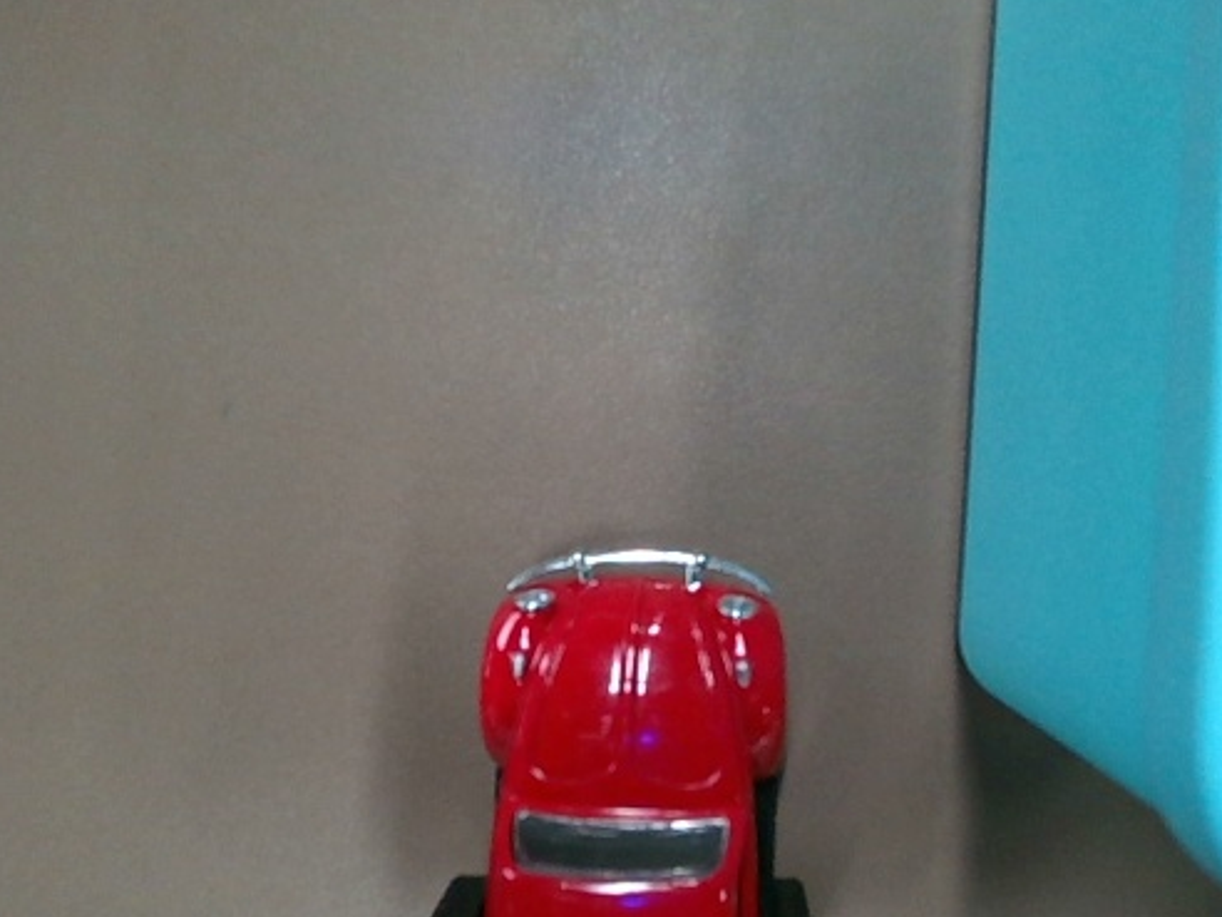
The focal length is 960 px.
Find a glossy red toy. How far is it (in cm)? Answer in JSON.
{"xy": [634, 667], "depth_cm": 13.8}
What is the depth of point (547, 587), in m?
0.152
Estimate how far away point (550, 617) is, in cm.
14.7
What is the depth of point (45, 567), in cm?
16.7
